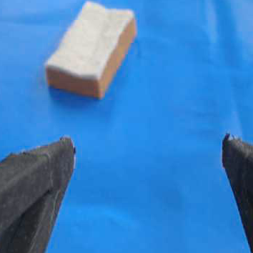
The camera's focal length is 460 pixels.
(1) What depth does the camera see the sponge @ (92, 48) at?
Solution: 448 millimetres
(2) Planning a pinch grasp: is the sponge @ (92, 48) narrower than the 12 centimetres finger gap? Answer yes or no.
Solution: yes
